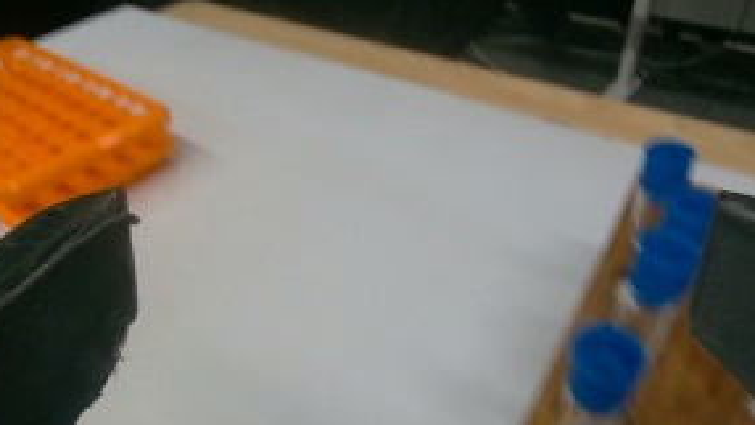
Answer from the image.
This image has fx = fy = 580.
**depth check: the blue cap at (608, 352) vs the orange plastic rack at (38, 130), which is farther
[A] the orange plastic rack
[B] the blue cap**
A

